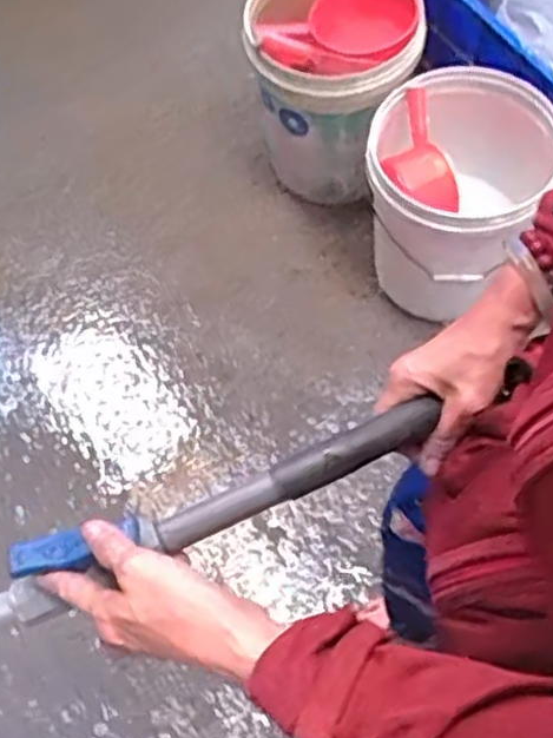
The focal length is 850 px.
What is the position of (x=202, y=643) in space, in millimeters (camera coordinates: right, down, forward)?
(-36, 132, 404)

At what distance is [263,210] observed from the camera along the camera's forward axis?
1.898 meters

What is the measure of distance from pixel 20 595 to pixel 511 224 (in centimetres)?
108.3

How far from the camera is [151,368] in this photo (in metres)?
1.661

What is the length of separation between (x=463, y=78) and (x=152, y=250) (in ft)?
2.346

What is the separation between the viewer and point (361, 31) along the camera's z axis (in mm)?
1603

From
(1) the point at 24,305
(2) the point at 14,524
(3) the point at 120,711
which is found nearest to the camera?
(3) the point at 120,711

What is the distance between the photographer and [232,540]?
57.11 inches

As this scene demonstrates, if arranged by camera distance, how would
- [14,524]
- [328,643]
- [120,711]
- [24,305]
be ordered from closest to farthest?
1. [328,643]
2. [120,711]
3. [14,524]
4. [24,305]

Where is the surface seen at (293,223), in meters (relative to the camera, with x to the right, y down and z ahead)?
(0.036, -0.312, 1.865)

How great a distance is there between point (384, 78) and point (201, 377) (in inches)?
25.14

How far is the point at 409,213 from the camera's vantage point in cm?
144.3

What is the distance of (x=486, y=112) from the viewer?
4.874 ft

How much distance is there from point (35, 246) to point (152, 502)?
674 millimetres

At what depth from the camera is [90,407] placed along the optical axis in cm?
162.2

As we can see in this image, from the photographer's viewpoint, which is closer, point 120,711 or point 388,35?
point 120,711

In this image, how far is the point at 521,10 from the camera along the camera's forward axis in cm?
158.5

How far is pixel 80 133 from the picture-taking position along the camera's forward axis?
203.0cm

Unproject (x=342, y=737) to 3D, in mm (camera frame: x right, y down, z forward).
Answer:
(29, 161, 363)

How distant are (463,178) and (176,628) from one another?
1.177 metres

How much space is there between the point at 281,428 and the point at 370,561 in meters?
0.296

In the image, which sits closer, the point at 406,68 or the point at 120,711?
the point at 120,711

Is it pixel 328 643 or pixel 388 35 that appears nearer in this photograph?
pixel 328 643
